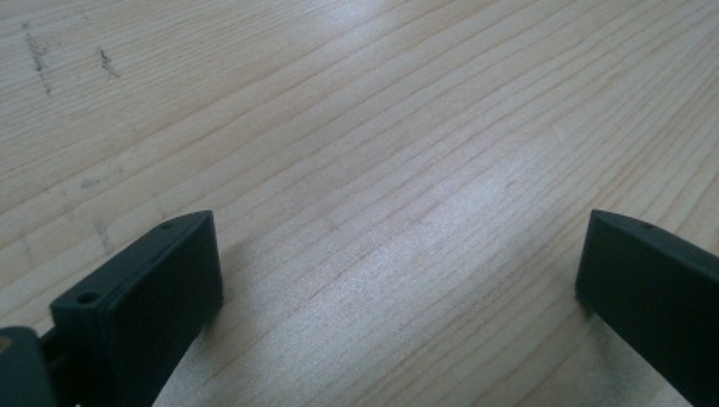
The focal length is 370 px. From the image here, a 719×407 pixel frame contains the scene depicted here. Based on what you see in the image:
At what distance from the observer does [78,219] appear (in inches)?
4.36

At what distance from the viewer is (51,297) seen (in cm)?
10.1

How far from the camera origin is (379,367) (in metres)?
0.094

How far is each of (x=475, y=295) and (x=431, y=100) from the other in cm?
6.8

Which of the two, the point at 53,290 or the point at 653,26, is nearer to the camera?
the point at 53,290

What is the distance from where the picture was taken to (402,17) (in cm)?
14.7

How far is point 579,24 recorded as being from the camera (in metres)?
0.145

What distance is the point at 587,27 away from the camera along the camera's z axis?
144 millimetres

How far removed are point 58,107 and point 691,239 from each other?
209mm

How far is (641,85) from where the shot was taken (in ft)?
0.431

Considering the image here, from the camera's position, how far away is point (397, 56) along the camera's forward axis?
13.9 cm

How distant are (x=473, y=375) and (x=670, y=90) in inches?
4.84

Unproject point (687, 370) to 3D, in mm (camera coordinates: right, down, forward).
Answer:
(54, 28, 61)

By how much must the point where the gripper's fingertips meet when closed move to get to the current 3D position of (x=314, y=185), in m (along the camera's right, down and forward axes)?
(-0.024, -0.013, 0.003)

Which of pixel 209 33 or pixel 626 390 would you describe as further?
pixel 209 33

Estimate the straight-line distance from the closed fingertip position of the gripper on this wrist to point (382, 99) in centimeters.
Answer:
4.8

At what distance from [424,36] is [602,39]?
6.9 centimetres

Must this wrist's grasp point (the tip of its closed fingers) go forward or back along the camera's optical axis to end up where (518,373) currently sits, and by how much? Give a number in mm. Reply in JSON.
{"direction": "back", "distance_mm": 21}

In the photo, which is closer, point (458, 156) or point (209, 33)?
point (458, 156)

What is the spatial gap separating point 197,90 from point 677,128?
16.7 cm

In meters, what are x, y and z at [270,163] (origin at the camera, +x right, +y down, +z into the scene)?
(-0.029, -0.013, 0.119)

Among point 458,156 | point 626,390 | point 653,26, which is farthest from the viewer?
point 653,26

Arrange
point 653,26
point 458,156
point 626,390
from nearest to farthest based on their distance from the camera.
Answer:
point 626,390 < point 458,156 < point 653,26

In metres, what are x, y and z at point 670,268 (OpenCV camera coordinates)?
(0.052, 0.011, 0.061)

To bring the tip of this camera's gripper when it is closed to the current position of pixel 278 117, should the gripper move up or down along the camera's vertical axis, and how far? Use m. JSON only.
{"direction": "up", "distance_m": 0.037}

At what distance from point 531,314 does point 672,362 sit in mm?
37

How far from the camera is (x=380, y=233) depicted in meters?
0.109
